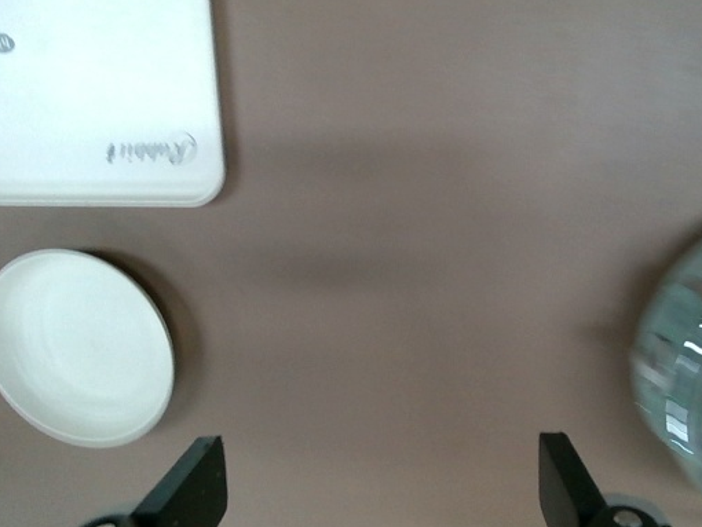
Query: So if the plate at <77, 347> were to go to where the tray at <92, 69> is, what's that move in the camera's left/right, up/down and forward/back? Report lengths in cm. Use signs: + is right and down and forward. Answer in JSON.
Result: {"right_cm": 6.0, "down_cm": -24.9, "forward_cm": -7.4}
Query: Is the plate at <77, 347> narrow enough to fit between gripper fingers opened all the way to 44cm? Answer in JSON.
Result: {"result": true}
